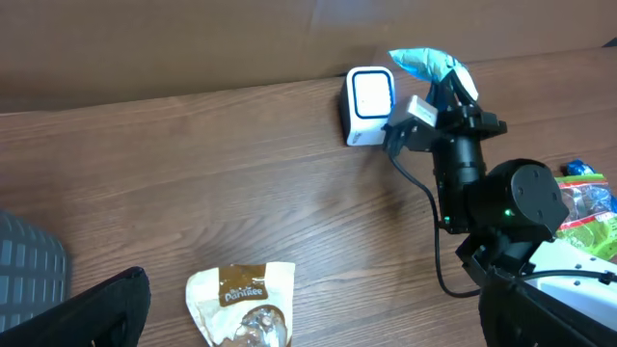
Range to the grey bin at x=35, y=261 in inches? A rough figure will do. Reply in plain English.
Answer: The camera is separated from the grey bin by 14 inches.
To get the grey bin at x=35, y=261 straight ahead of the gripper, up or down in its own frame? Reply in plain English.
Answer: In the tool frame, the vertical direction toward the grey bin at x=35, y=261 is down.
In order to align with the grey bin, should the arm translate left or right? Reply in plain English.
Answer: In this image, the grey bin sits on the gripper's left.
